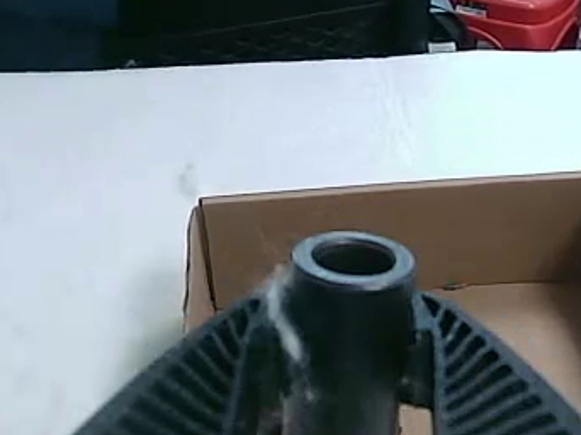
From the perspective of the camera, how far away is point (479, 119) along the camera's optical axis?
389 millimetres

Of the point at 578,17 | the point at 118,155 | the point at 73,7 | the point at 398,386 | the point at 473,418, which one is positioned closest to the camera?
the point at 473,418

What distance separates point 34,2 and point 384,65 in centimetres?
20.8

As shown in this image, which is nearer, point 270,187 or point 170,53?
point 270,187

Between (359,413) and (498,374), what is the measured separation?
30 mm

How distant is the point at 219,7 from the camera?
61.1cm

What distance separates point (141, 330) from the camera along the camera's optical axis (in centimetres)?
28.7

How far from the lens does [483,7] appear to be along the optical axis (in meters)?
1.183

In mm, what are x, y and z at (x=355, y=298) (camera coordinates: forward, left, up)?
(119, -10, -12)

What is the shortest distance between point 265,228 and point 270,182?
0.282 ft

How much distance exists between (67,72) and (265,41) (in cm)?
23.6

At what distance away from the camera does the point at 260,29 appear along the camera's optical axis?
64.1 centimetres

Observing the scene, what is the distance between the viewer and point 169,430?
0.327ft

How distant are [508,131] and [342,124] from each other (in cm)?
8.5

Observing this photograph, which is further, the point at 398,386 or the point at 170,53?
the point at 170,53

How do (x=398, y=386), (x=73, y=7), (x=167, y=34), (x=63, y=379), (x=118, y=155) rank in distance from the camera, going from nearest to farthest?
(x=398, y=386), (x=63, y=379), (x=118, y=155), (x=73, y=7), (x=167, y=34)

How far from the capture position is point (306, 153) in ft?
1.223

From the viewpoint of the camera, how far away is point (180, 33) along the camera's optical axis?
618 mm

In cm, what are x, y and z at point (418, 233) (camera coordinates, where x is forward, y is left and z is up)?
(27.5, -4.6, -0.6)

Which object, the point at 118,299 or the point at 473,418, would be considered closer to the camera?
the point at 473,418

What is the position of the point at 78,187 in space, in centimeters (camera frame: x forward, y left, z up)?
(36.2, 9.5, 1.4)

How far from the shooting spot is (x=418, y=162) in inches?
14.23

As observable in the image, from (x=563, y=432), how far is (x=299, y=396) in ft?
0.158
